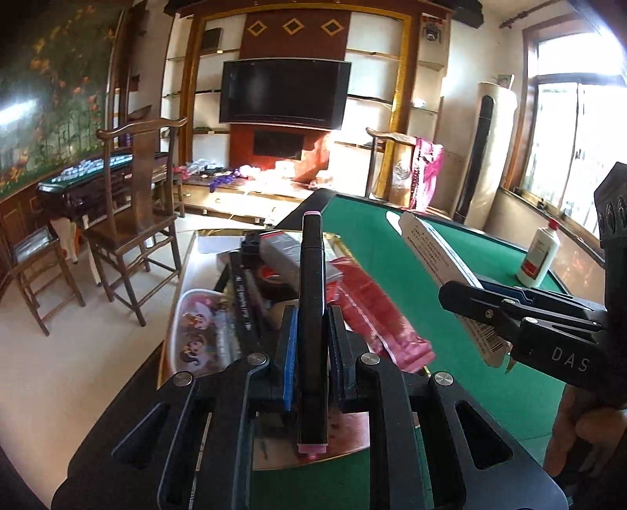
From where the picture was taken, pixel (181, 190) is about 2.06 metres away.
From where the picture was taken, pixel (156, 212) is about 1.10 metres away.
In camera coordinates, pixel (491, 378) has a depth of 0.22 metres.
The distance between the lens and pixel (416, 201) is 1.24 metres.
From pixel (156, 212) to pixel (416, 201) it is 1.44 metres.
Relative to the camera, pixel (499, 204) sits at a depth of 1.63 metres.
